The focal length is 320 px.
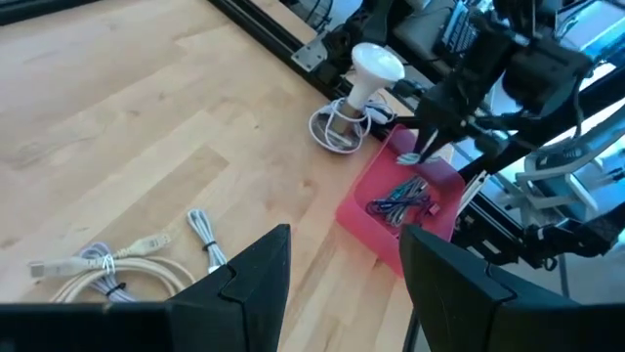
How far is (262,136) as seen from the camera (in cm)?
54.5

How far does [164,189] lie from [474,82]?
1.430 ft

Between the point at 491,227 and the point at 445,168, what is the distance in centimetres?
18.8

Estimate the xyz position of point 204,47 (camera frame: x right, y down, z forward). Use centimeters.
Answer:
(-20.6, -24.5, 58.6)

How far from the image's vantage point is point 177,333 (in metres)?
0.037

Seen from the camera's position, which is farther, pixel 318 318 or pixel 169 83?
pixel 169 83

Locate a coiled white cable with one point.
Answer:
(334, 129)

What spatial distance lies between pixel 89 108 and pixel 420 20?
925mm

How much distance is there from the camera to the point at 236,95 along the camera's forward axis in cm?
56.4

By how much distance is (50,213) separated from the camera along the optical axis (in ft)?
1.140

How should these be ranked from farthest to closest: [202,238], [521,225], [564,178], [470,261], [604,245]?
1. [564,178]
2. [521,225]
3. [604,245]
4. [202,238]
5. [470,261]

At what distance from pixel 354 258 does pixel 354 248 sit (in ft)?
0.053

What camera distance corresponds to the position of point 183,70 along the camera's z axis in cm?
53.4

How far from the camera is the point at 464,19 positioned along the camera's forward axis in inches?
41.34

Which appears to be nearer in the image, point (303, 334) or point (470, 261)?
point (470, 261)

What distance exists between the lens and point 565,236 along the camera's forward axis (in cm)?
65.9

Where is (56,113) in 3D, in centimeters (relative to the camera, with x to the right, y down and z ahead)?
(-33.4, -8.4, 40.3)

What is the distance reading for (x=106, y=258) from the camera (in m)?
0.318
